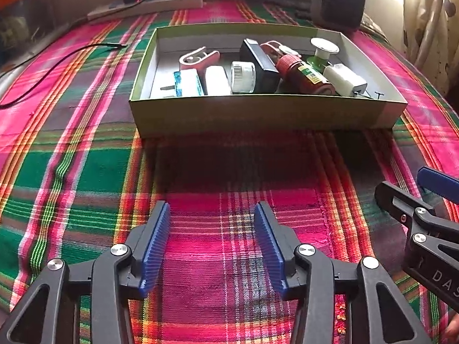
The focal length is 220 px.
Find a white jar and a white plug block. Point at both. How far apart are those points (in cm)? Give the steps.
White jar: at (243, 76), depth ≈ 17.7 cm
White plug block: at (343, 79), depth ≈ 18.5 cm
Gap across the image ≈ 10.5 cm
Depth gap = 18.5 - 17.7 = 0.8 cm
Straight-line distance = sqrt(gap across the image^2 + depth gap^2) = sqrt(10.5^2 + 0.8^2) = 10.5 cm
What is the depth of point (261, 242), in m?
0.096
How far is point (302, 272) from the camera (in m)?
0.066
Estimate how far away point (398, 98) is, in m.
0.158
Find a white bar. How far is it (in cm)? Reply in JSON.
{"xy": [217, 80], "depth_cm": 19.1}
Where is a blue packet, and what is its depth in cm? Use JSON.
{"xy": [188, 83], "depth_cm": 17.8}
